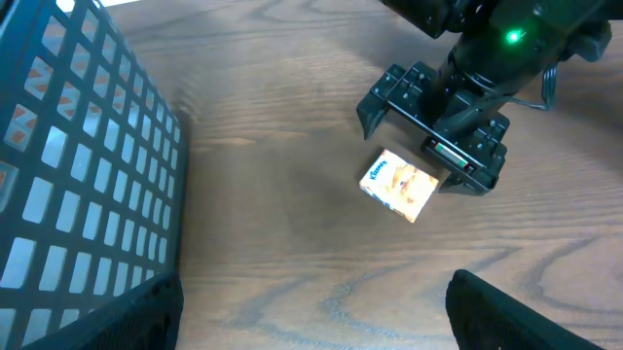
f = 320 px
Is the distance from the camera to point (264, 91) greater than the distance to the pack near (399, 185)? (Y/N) Y
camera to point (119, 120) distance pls Approximately 27.3 centimetres
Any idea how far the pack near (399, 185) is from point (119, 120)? Approximately 28.5 centimetres
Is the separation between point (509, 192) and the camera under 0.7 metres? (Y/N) Y
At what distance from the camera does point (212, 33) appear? Approximately 53.6 centimetres
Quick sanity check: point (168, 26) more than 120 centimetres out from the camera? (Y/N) N
